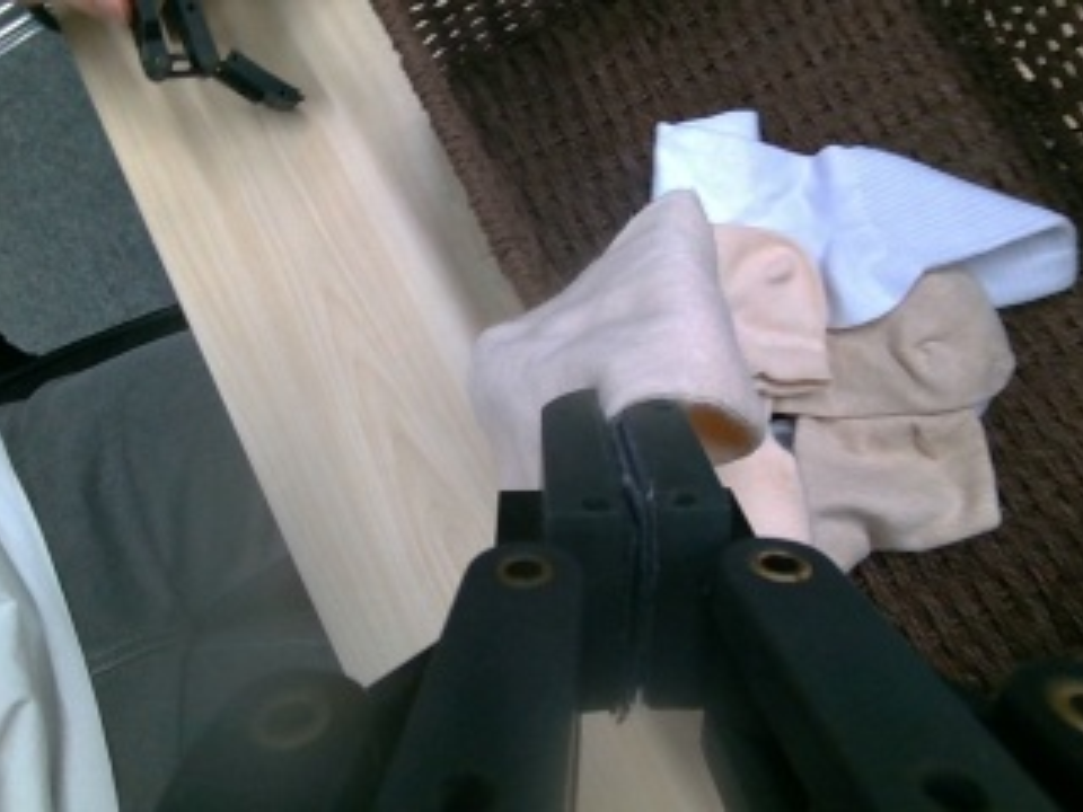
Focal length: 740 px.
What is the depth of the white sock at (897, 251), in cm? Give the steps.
Actual size ≈ 17.7 cm
Edge pixels: (654, 170), (1033, 296)
Size in the image = √((1033 − 654)² + (296 − 170)²) = 399 px
Depth = focal length × actual size ÷ size in the image = 740 × 17.7 ÷ 399 = 32.8 cm
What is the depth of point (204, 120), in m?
0.398
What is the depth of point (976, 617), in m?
0.309
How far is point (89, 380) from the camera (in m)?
0.467
